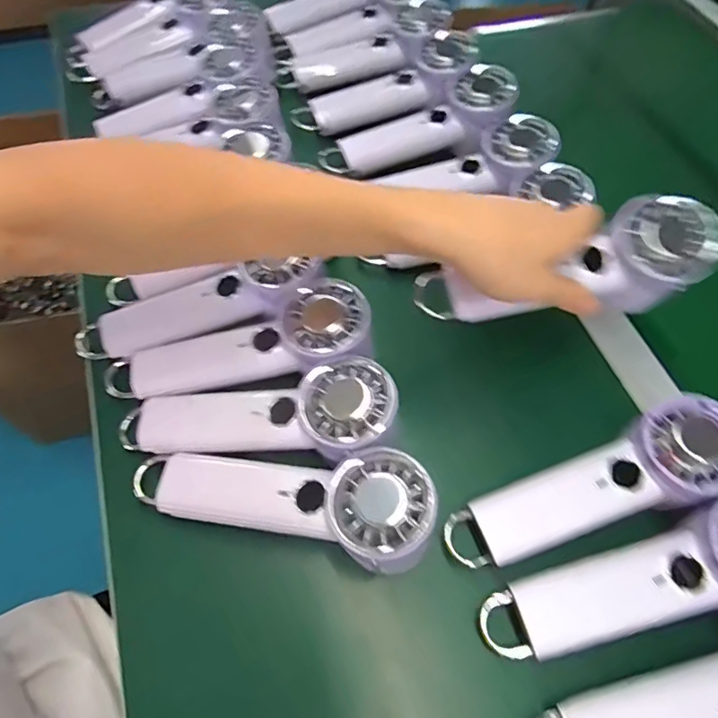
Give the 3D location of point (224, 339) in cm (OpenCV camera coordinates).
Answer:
(-10.0, -1.4, 37.8)

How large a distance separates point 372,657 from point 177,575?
0.171 m

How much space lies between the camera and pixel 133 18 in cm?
58.4

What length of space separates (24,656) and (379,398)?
0.323 m

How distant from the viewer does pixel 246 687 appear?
398 millimetres

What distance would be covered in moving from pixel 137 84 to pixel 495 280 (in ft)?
1.537

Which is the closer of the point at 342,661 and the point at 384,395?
the point at 384,395

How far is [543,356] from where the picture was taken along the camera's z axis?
44.4cm

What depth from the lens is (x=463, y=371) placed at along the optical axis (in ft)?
1.516

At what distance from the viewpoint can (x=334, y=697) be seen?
0.391 m

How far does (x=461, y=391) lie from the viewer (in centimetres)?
46.5

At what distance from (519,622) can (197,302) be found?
12.24 inches

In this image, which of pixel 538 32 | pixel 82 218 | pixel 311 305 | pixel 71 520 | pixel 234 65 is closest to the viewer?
pixel 82 218

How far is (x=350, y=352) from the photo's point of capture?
1.113 ft

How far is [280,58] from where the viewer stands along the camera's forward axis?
23.48 inches

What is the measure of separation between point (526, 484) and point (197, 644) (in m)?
0.290

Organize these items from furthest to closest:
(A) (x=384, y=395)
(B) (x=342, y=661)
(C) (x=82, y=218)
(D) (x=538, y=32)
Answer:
(D) (x=538, y=32) > (B) (x=342, y=661) > (A) (x=384, y=395) > (C) (x=82, y=218)

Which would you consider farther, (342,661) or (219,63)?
(219,63)

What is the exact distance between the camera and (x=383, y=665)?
39.3 cm

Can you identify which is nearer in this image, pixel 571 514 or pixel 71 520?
pixel 571 514

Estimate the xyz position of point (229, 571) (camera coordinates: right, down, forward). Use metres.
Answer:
(-0.108, 0.178, 0.424)

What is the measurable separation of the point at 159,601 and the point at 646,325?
2.584ft

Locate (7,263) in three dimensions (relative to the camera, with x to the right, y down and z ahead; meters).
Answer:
(-0.183, -0.050, 0.264)
